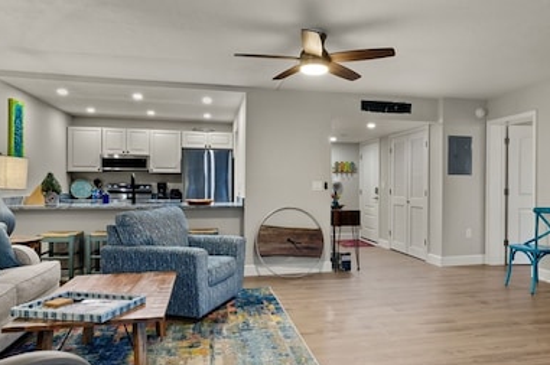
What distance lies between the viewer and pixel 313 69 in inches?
134

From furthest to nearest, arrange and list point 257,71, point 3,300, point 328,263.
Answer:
point 328,263 > point 257,71 > point 3,300

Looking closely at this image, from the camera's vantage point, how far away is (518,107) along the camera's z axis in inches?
202

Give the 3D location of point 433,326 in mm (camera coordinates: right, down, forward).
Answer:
(1295, 1176, 3225)

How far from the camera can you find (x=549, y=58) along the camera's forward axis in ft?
12.7

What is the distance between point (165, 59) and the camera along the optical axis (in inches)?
169

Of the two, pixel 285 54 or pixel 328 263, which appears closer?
pixel 285 54

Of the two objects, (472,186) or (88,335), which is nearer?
(88,335)

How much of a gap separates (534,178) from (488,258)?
1.44 metres

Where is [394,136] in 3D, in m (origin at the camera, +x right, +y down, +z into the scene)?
(2.18, -0.82, 7.29)

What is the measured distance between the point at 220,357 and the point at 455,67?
3.61 meters

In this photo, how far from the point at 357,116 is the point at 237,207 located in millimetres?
2057

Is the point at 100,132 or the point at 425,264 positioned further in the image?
the point at 100,132

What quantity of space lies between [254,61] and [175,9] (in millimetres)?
1209

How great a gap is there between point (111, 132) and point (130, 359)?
16.9 feet

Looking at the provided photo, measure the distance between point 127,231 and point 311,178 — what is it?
2.60m

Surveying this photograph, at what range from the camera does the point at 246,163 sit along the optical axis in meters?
5.27

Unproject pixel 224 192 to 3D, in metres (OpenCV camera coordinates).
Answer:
(-0.86, 0.19, 7.26)

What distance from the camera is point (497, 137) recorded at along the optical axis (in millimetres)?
5696

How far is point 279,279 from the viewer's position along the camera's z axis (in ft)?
16.6

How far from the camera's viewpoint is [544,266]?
4762mm

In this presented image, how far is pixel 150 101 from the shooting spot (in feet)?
19.8

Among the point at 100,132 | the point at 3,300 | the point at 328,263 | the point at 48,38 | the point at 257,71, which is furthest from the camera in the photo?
the point at 100,132
